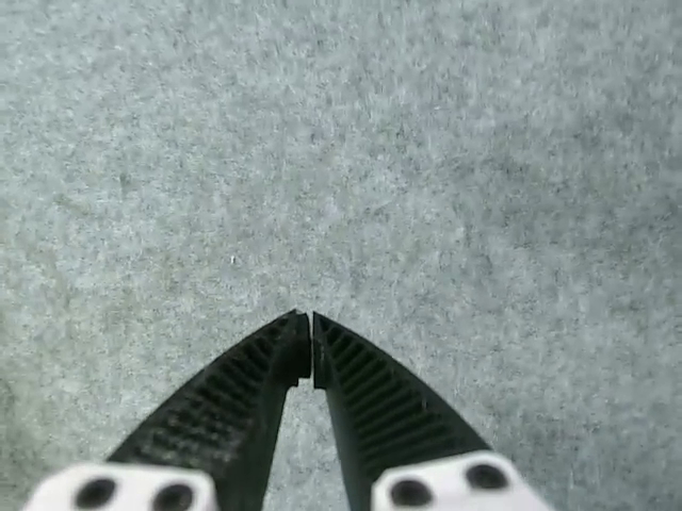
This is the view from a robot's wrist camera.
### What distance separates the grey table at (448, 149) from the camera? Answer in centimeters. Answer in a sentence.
The grey table at (448, 149) has a depth from the camera of 21.9 centimeters.

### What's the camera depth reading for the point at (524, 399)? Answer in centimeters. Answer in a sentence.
From the lens, the point at (524, 399) is about 21.8 centimeters away.

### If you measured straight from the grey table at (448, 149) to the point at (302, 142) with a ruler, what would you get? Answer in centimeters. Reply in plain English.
Straight-line distance, the grey table at (448, 149) to the point at (302, 142): 6.8 centimeters.

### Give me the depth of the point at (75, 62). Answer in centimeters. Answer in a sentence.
In this image, the depth of the point at (75, 62) is roughly 24.8 centimeters.

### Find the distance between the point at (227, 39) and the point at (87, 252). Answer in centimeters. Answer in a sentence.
The straight-line distance between the point at (227, 39) and the point at (87, 252) is 12.9 centimeters.

